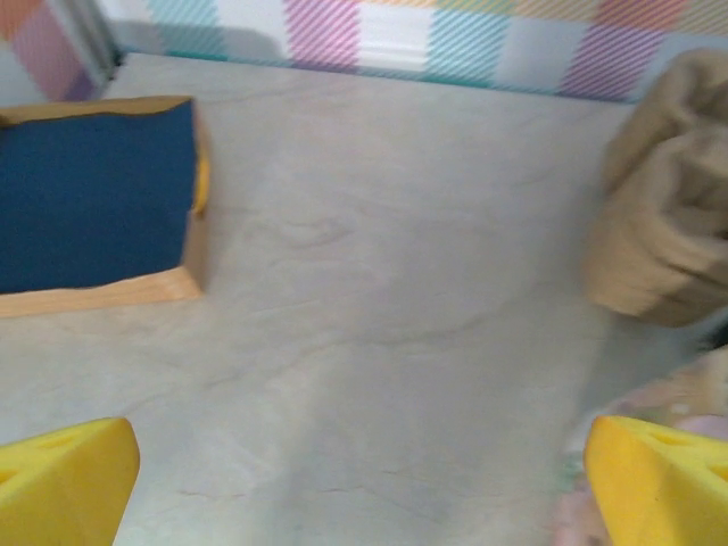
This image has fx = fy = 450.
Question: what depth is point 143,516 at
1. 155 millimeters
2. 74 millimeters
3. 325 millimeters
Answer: 3

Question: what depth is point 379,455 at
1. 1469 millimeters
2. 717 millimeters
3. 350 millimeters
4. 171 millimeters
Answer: 3

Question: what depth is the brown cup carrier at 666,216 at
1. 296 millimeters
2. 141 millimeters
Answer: 1

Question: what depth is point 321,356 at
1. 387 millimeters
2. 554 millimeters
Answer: 1

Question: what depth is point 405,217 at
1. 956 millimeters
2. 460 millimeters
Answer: 2

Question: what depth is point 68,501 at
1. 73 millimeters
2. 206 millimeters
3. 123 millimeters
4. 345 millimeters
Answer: 1

